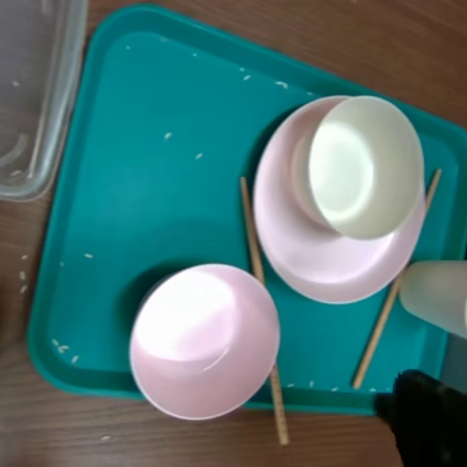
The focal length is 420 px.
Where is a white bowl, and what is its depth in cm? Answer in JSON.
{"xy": [359, 158], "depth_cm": 39.4}
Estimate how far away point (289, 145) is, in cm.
36.5
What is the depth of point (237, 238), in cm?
37.1
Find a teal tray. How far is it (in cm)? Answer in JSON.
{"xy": [191, 93], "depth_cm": 34.8}
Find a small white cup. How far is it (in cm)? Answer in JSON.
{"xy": [466, 297], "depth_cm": 35.5}
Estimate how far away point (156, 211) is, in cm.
34.6
